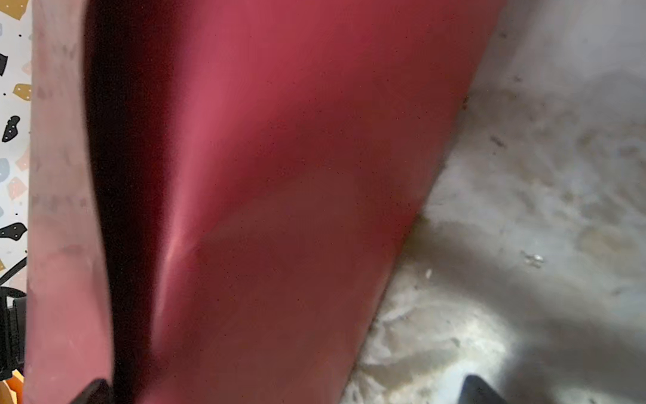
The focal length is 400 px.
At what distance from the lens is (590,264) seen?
90 millimetres

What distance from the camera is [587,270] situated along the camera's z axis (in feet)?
0.30

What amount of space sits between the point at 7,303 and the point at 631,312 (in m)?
0.50

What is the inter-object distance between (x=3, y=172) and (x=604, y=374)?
0.77 m

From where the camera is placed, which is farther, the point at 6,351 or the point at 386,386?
the point at 6,351

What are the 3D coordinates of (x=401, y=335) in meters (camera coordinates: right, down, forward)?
(0.023, 0.037, 0.127)

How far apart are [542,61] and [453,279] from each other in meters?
0.06

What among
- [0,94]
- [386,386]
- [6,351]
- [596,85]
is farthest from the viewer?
[0,94]

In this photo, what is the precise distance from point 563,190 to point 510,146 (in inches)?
0.56

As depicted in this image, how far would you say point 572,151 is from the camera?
90 millimetres

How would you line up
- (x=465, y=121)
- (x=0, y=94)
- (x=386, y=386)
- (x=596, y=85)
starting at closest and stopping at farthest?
1. (x=596, y=85)
2. (x=465, y=121)
3. (x=386, y=386)
4. (x=0, y=94)

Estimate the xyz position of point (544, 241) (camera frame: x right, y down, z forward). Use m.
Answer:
(0.049, 0.008, 0.096)

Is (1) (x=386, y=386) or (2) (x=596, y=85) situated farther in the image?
(1) (x=386, y=386)

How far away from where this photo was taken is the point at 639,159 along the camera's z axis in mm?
82

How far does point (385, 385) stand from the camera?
0.440ft

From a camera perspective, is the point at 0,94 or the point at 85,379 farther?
the point at 0,94

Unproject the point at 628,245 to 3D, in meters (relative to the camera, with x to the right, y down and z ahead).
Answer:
(0.059, 0.008, 0.085)

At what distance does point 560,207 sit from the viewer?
0.304ft

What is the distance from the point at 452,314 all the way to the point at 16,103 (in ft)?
2.34

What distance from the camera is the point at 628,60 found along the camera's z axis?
0.08 metres

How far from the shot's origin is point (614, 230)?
87 millimetres

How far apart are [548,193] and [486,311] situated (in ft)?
0.10

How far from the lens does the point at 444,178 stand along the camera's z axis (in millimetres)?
112
